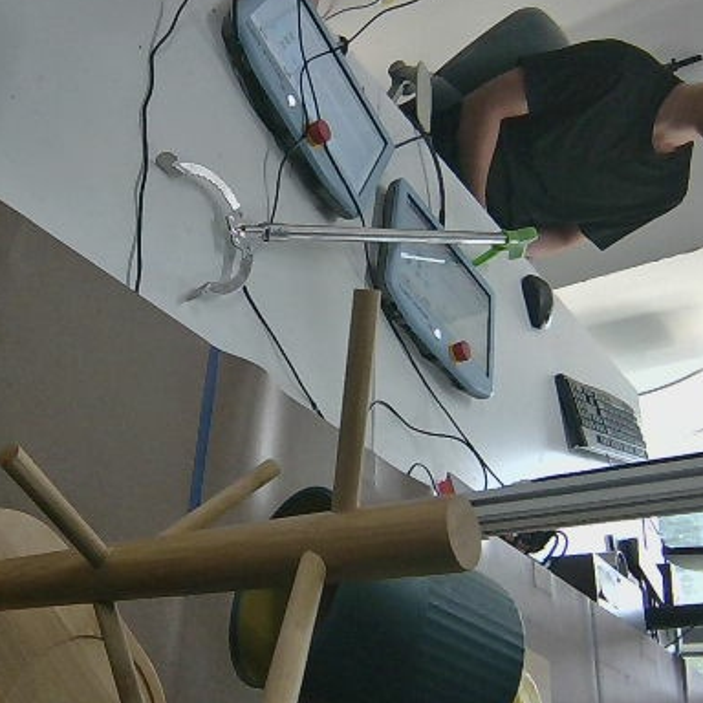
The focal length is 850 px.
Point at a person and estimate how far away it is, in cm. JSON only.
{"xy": [610, 123], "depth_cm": 179.7}
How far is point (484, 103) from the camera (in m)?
1.85
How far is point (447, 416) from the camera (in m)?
1.19
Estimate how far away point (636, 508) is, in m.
0.79
